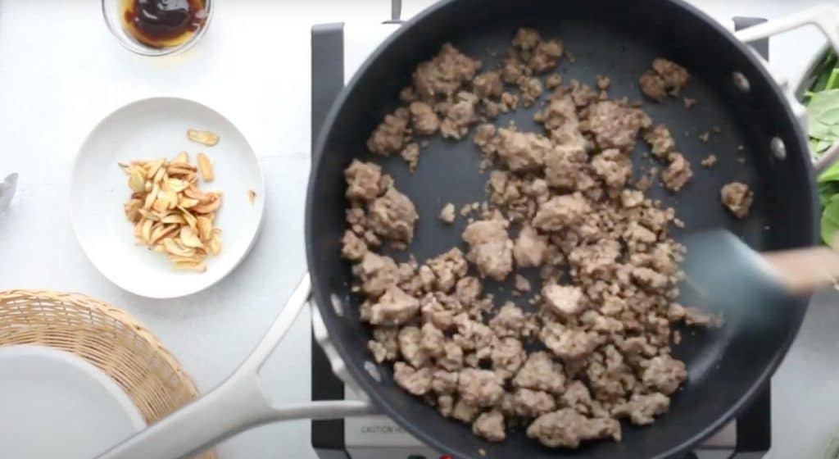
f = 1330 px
1. Tell me how wide the crumbled ground beef at pixel (528, 234) is.
24.2 cm
2. Tell me the distance from the viewpoint to the crumbled ground beef at pixel (528, 234).
81.3 cm
3. Before I pick it up, is the white bowl at pixel (114, 191) wider than 7 cm? Yes or no?
yes
4. Not the pixel distance, the real one: how far is the crumbled ground beef at pixel (528, 234) from the white bowl at pixel (114, 191)?
27.7 cm
